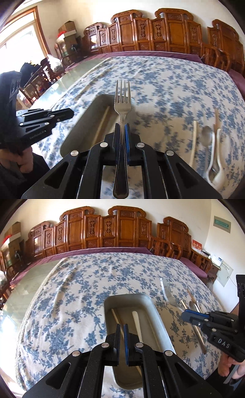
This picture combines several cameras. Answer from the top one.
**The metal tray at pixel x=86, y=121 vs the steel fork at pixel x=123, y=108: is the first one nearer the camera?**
No.

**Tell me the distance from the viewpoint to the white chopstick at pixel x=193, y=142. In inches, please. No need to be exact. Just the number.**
6

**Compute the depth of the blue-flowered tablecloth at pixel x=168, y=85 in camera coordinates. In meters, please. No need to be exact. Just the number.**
0.33

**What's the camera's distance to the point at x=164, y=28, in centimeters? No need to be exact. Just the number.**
83

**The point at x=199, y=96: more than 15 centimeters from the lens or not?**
Yes.

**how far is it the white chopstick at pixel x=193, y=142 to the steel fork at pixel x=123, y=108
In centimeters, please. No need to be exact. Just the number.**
19

